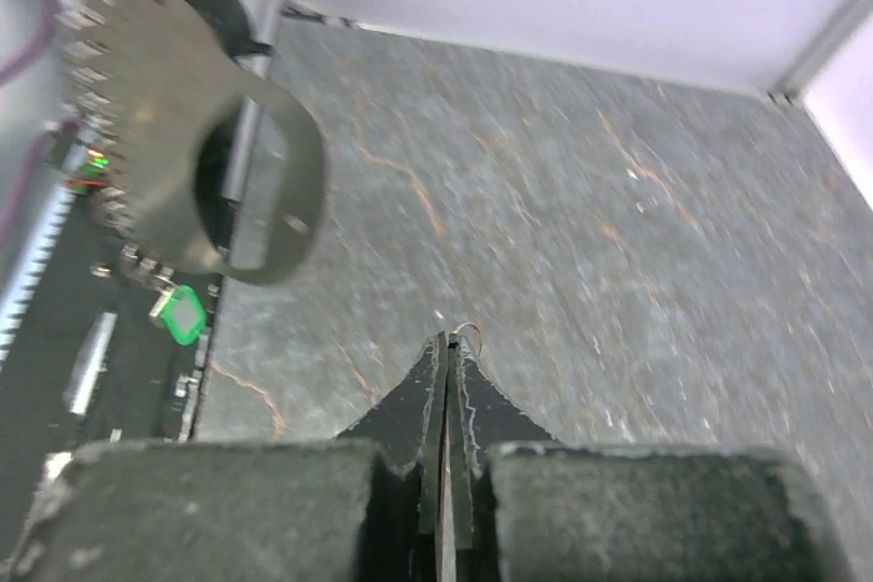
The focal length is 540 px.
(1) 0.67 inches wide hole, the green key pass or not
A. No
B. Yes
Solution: A. No
